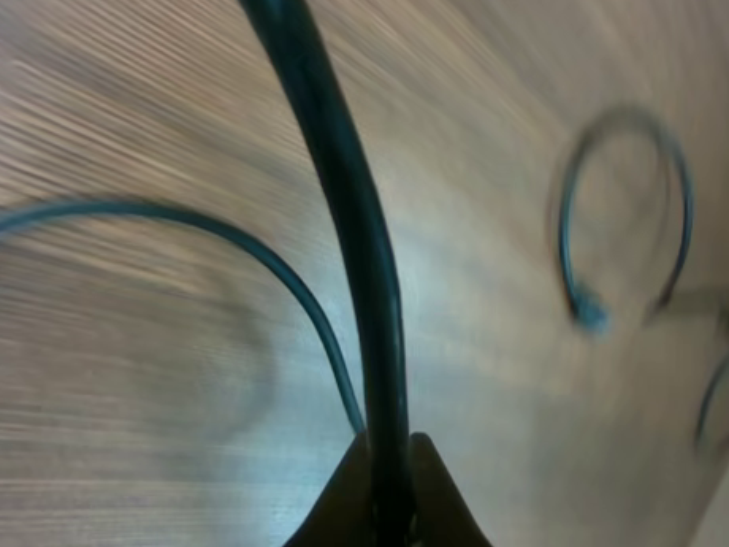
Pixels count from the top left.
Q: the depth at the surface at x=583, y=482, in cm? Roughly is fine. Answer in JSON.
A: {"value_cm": 44}
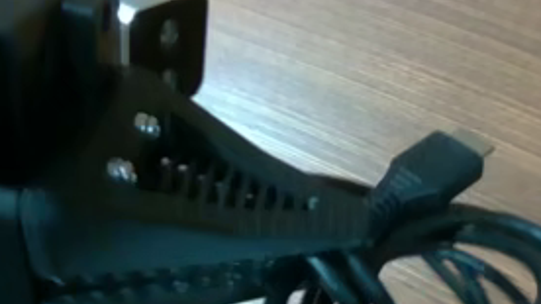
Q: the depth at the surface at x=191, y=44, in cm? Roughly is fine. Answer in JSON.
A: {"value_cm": 24}
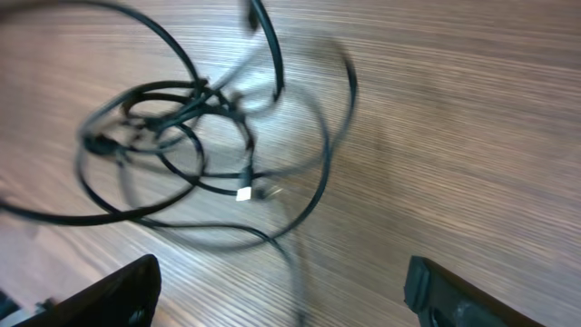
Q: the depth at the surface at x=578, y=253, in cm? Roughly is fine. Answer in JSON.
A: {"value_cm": 22}
